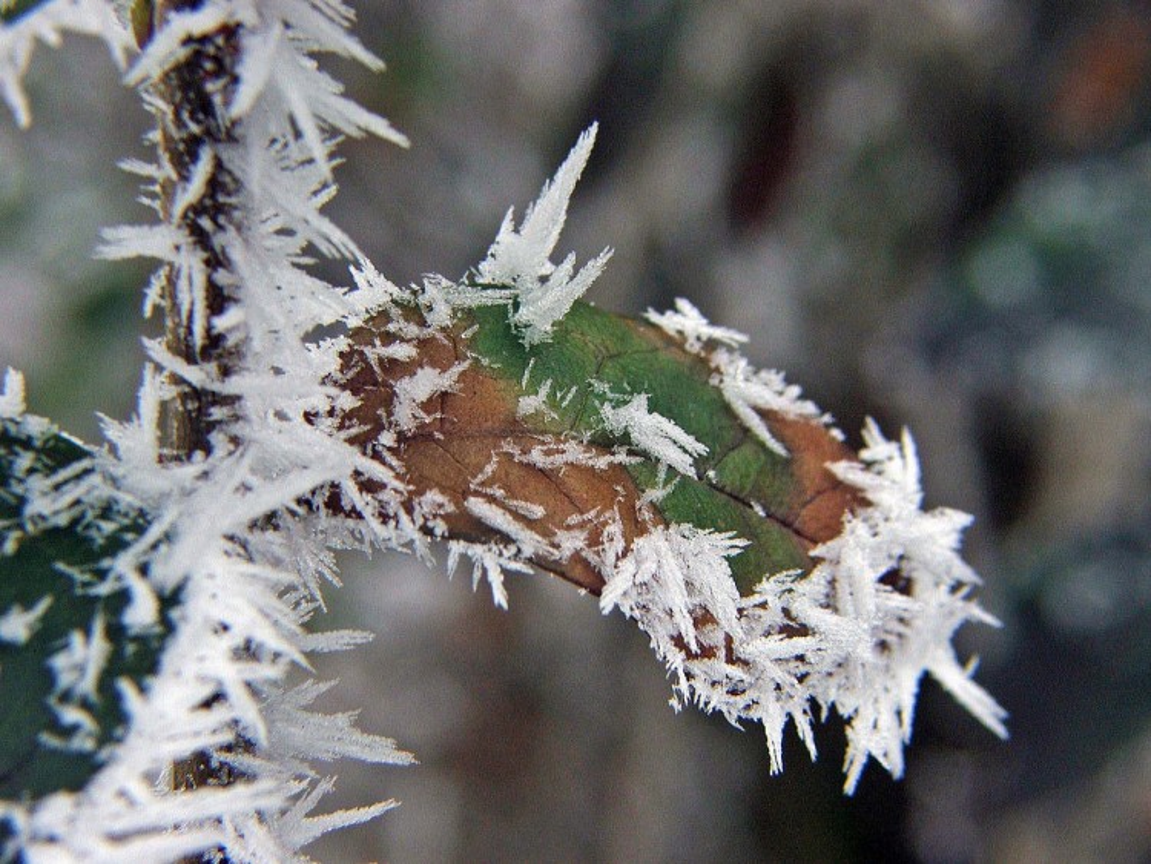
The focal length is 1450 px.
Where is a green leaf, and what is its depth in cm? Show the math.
Location: (577, 413)
Endpoints: (342, 372), (849, 505)
Apparent size = √((849 − 342)² + (505 − 372)²) = 524 px
Actual size ≈ 3.5 cm
Depth = focal length × actual size / apparent size = 1450 × 3.5 / 524 = 9.7 cm
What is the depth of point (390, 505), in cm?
9.1
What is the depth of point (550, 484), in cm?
9.4
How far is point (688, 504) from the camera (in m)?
0.098
